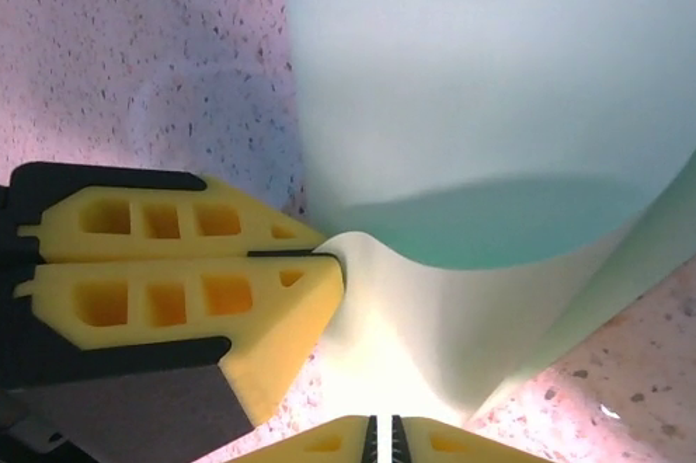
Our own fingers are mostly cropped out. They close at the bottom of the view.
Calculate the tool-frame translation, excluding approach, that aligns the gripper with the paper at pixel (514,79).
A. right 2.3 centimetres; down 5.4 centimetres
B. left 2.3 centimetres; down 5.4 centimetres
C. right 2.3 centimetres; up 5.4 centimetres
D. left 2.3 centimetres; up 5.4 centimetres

C.

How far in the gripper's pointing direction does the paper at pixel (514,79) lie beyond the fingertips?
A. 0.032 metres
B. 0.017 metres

A.

